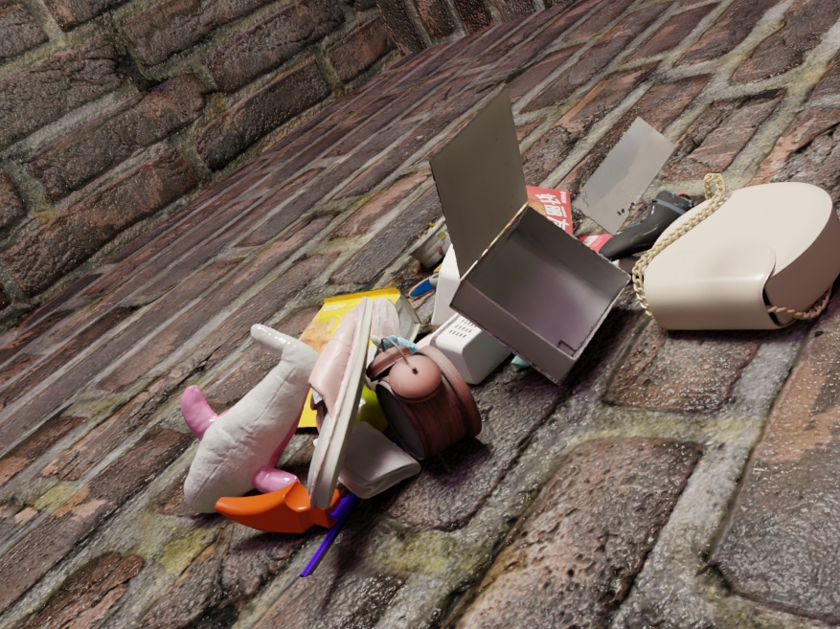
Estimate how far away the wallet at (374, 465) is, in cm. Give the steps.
Edge pixels: (355, 424), (417, 473)
True span across the view ≈ 9.1 cm
Span in pixels = √((417 - 355)² + (473 - 424)²) = 79 px
Focal length ≈ 880 px
Depth = focal length × true span / span in pixels = 880 × 9.1 / 79 = 101.4 cm
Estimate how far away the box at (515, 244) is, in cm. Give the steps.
Edge pixels: (439, 150), (578, 363)
True span across the view ≈ 29.1 cm
Span in pixels = √((578 - 439)² + (363 - 150)²) = 254 px
Depth = focal length × true span / span in pixels = 880 × 29.1 / 254 = 100.8 cm
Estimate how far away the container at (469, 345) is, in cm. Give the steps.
Edge pixels: (445, 322), (493, 371)
True span across the view ≈ 8.8 cm
Span in pixels = √((493 - 445)² + (371 - 322)²) = 69 px
Depth = focal length × true span / span in pixels = 880 × 8.8 / 69 = 112.2 cm
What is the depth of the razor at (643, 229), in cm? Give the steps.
Edge pixels: (611, 260), (682, 193)
True span across the view ≈ 12.8 cm
Span in pixels = √((682 - 611)² + (260 - 193)²) = 98 px
Depth = focal length × true span / span in pixels = 880 × 12.8 / 98 = 114.9 cm
